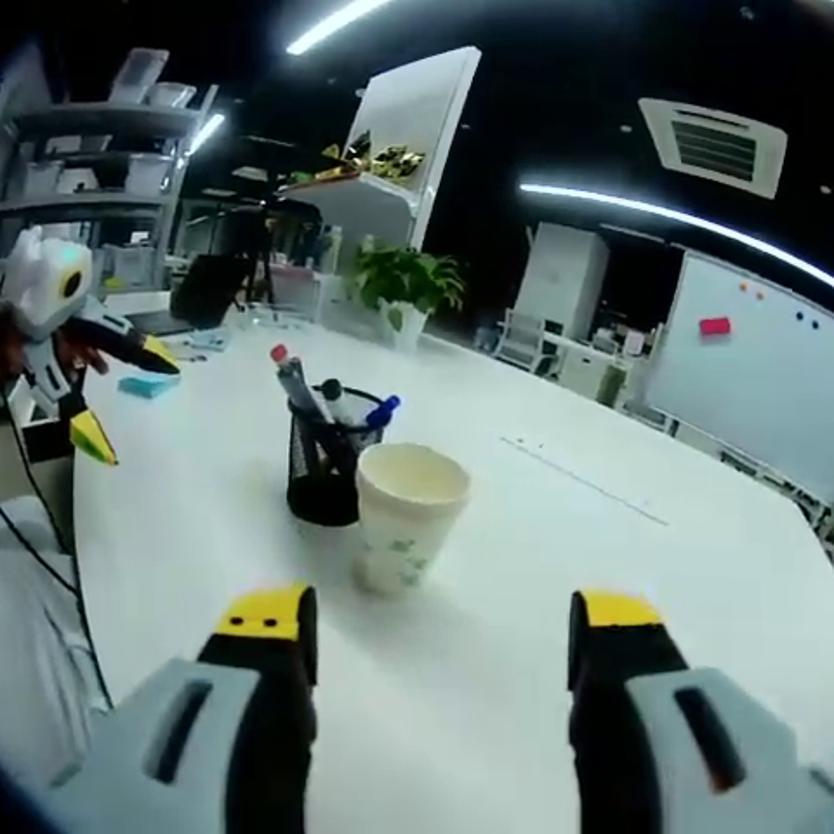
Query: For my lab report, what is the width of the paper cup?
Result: It's about 5.8 cm across.
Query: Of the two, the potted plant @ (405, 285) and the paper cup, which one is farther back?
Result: My answer is the potted plant.
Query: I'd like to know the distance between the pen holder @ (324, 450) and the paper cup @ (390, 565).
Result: They're about 10.1 cm apart.
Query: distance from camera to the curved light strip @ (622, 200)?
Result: Close to 321.2 cm.
